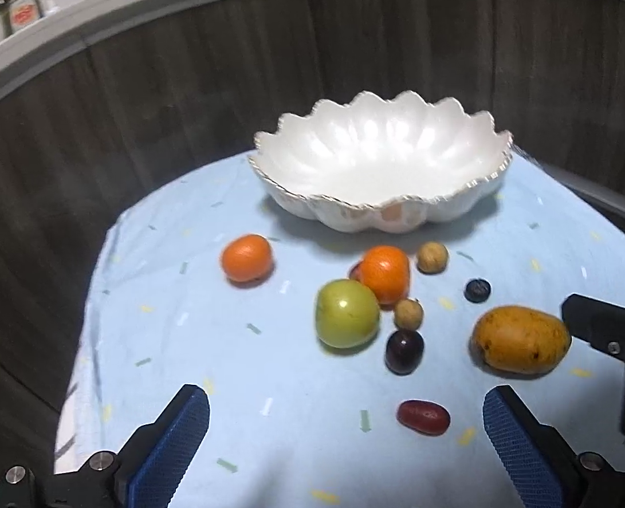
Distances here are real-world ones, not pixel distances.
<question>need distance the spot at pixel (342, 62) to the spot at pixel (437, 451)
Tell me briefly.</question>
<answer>704mm or so.</answer>
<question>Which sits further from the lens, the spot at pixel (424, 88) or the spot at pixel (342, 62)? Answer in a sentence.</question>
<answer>The spot at pixel (342, 62) is farther.</answer>
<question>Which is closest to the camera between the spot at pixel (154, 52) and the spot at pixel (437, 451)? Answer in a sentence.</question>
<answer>The spot at pixel (437, 451) is closer to the camera.</answer>
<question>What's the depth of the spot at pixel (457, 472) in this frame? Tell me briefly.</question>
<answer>162mm from the camera.</answer>
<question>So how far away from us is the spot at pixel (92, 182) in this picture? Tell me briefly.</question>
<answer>Estimated at 466mm.</answer>
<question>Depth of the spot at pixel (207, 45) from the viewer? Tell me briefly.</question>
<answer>Around 510mm.</answer>
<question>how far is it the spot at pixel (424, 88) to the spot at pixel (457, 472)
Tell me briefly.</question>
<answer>Just about 599mm.</answer>
